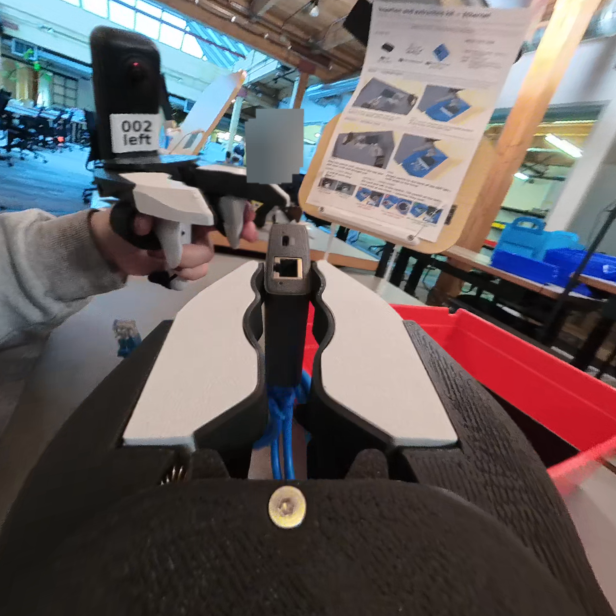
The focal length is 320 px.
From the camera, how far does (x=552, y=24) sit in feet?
7.771

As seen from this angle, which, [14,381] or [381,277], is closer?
[14,381]

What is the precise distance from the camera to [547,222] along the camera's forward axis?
11.559 ft

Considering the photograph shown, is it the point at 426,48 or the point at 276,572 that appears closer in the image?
the point at 276,572

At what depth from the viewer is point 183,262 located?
0.249 meters

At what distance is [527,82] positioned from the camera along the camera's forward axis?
2514 mm

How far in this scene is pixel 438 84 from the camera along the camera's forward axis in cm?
62.5

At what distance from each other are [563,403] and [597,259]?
1.965 meters

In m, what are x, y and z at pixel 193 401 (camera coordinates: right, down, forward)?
(-0.026, 0.020, 0.071)

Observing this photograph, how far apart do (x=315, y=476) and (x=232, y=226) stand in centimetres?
20.7

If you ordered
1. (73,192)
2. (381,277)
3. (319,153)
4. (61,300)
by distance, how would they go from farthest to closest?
(73,192) → (381,277) → (319,153) → (61,300)

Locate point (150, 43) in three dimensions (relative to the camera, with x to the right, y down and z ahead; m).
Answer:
(-0.112, -0.187, 0.205)

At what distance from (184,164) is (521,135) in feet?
10.426

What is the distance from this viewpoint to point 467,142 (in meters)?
0.597

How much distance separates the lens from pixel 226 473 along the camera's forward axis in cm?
6.0

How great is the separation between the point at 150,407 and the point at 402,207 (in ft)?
2.101

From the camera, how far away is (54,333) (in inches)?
12.57

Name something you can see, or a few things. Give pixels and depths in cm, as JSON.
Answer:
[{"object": "black adapter block", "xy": [285, 299], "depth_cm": 12.1}, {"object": "red bin", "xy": [528, 366], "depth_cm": 40.4}, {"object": "instruction sheet", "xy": [420, 126], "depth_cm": 62.5}, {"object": "pale desk", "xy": [82, 341], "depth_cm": 32.3}]
